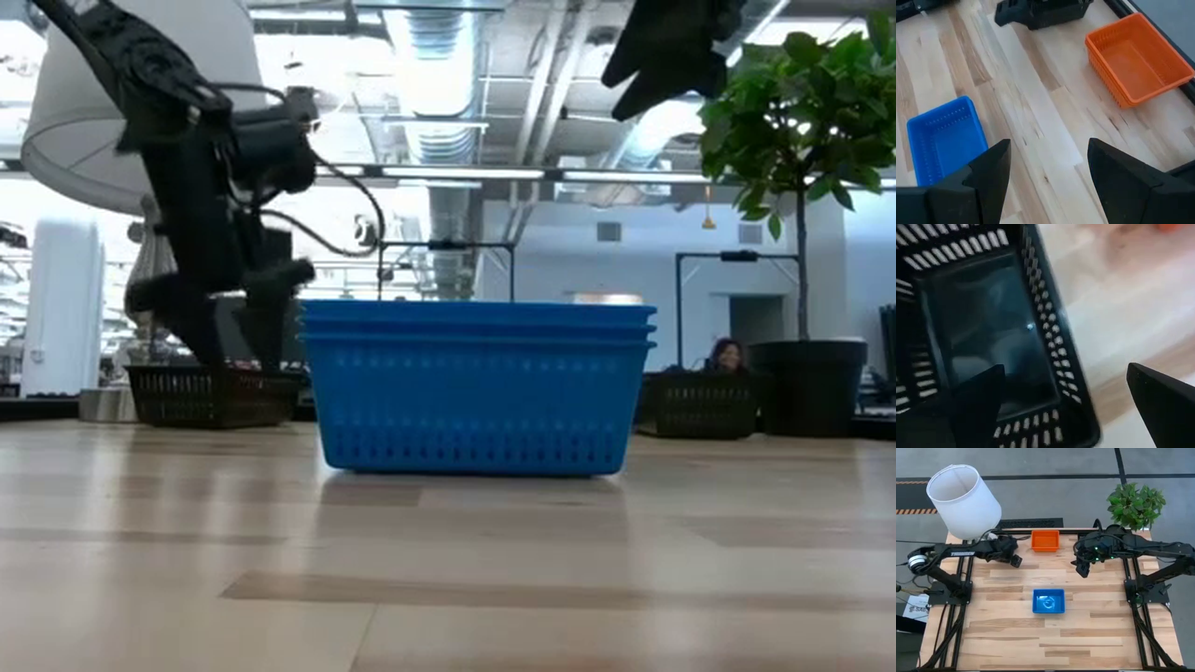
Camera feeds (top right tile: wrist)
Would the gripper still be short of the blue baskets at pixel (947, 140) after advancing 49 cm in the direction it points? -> No.
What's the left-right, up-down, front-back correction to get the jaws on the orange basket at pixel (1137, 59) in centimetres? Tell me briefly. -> Go 20.6 cm right, 1.5 cm up and 32.0 cm forward.
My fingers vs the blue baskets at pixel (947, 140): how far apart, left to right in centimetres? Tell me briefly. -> 16.7 cm left, approximately.
